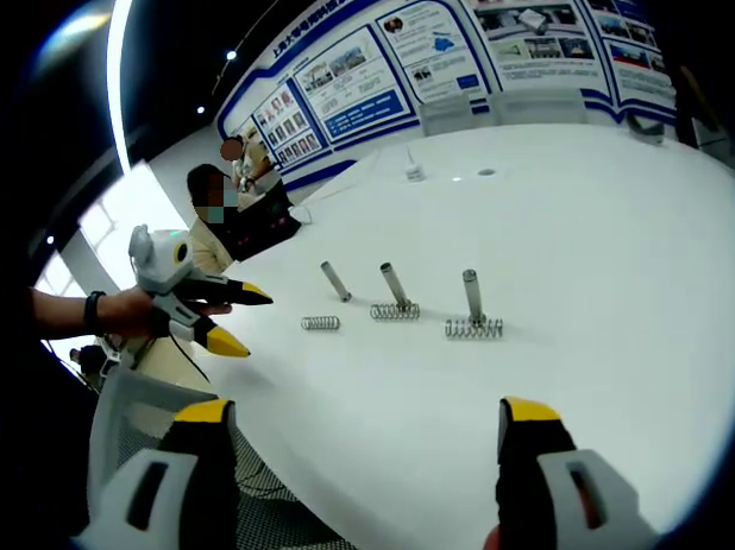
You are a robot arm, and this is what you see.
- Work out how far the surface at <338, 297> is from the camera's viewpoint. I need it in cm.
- 33.6 centimeters.
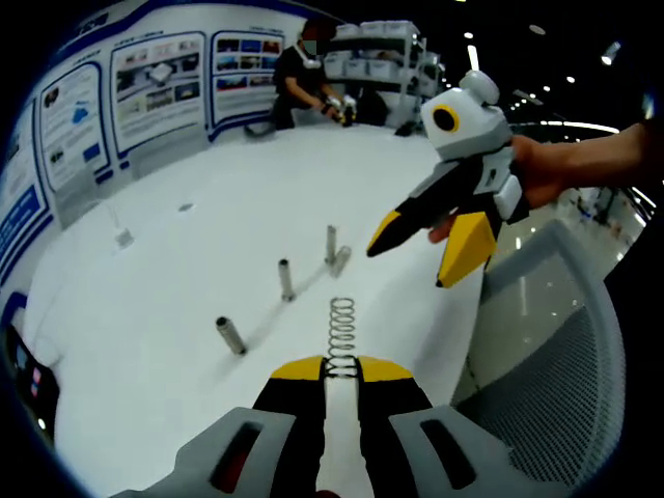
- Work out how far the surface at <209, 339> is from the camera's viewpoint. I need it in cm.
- 20.5 centimeters.
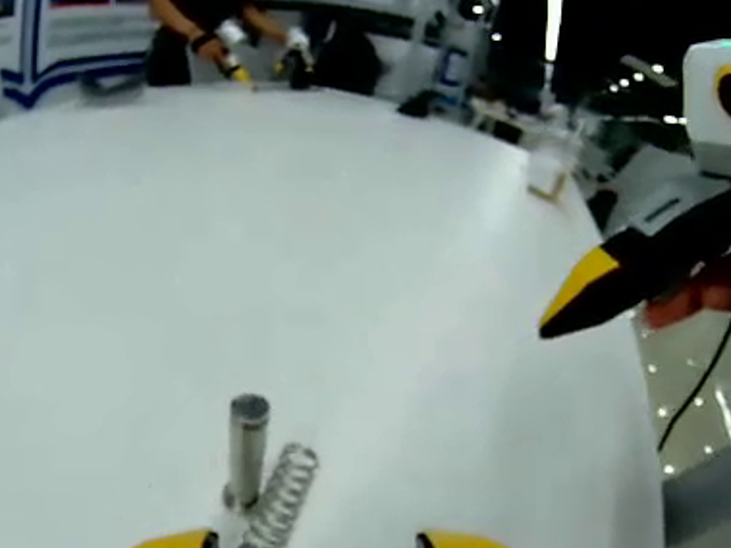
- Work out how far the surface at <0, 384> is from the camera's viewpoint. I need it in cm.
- 13.3 centimeters.
